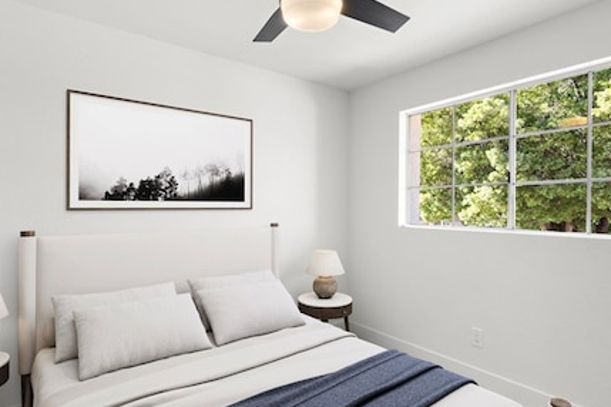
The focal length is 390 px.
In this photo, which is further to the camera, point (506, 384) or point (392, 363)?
point (506, 384)

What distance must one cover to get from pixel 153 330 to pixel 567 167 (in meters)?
2.72

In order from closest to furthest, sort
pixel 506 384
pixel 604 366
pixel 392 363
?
pixel 392 363, pixel 604 366, pixel 506 384

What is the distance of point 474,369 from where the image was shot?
289cm

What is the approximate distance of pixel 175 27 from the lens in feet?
8.55

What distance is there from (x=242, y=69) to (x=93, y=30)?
3.63 feet

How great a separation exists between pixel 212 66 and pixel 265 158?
85 cm

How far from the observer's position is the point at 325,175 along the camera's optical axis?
3825mm

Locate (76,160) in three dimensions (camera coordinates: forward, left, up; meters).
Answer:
(2.48, 1.47, 0.28)

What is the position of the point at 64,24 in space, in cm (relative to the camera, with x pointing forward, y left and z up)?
(245, 152, 112)

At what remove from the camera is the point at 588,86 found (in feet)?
7.93

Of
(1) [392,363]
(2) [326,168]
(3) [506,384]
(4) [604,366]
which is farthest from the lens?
(2) [326,168]

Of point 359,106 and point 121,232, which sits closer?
point 121,232

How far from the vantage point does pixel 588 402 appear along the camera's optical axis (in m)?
2.33

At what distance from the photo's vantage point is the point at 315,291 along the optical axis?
3.30m

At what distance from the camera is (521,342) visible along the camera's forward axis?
8.65ft

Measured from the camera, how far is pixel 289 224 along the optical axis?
3540mm

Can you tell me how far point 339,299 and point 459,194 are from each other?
130 cm

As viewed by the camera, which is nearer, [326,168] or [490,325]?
[490,325]

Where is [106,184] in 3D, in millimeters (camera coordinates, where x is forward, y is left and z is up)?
(2587, 1332, 127)

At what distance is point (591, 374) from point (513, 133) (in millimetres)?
1610

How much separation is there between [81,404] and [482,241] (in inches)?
103

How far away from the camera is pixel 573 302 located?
7.88 feet
